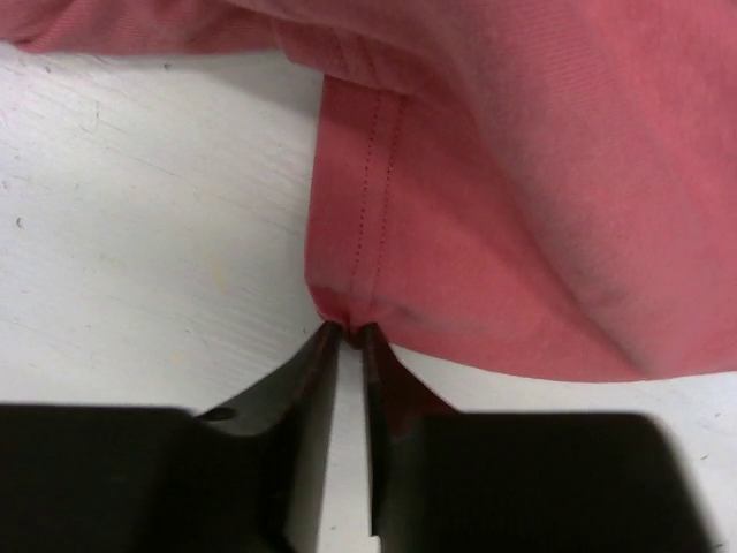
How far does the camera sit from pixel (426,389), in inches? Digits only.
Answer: 3.7
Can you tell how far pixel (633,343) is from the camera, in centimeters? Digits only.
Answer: 13.2
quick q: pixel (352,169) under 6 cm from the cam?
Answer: nope
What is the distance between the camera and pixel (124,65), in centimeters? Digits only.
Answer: 11.7
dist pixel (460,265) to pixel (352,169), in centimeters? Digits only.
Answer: 4.0
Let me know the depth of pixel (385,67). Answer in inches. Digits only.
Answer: 4.2
